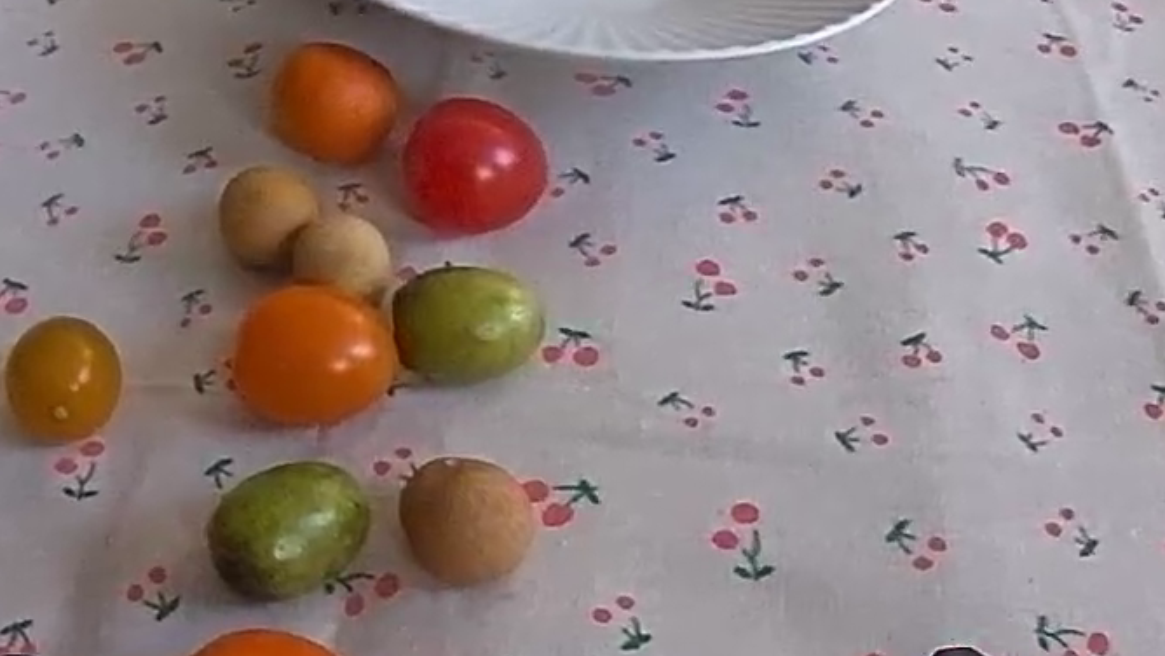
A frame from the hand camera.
Q: If you kept only the pixel columns with index above width / 2, would the yellowish tomato at <63, 377> still be visible?
A: no
Q: If the green fruit at <290, 529> swapped spots with whatever lies at the centre of the frame, would the green fruit at <290, 529> head left or right?
A: right
Q: Of the worktop at <1101, 543> or the brown longan at <468, 517>, which would a left-moving sweep hit last?
A: the brown longan
Q: Horizontally in the camera view, the space between the worktop at <1101, 543> and the green fruit at <290, 529> lies on which side of the worktop at <1101, 543>, right or left?
A: left
Q: If the items were listed from top to bottom as they appear in the image, would the yellowish tomato at <63, 377> come before the brown longan at <468, 517>?
A: yes
Q: Which direction, right or left in the image, do you nudge the small tangerine at <333, 103> to move it nearer the yellowish tomato at <63, 377>?
A: left
